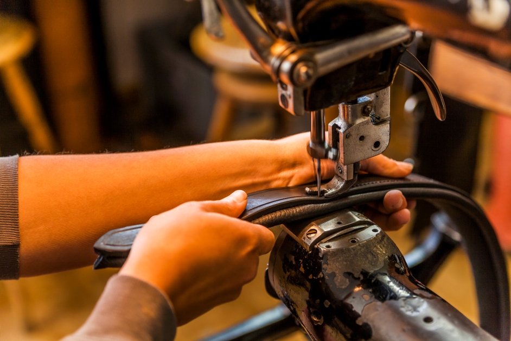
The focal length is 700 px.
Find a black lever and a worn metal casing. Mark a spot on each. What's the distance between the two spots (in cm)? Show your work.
Black lever: at (427, 82), depth ~ 50.7 cm
Worn metal casing: at (362, 127), depth ~ 49.7 cm
Difference across the image ~ 5.9 cm
Depth difference = 50.7 - 49.7 = 1.0 cm
Total distance = sqrt(difference across the image**2 + depth difference**2) = sqrt(5.9**2 + 1.0**2) = 6.0 cm
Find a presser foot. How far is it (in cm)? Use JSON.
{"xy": [337, 182], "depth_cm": 53.5}
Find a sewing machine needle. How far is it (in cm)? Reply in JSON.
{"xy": [319, 176], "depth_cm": 52.2}
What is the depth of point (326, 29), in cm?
44.5
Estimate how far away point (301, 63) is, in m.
0.427
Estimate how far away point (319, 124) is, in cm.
48.2
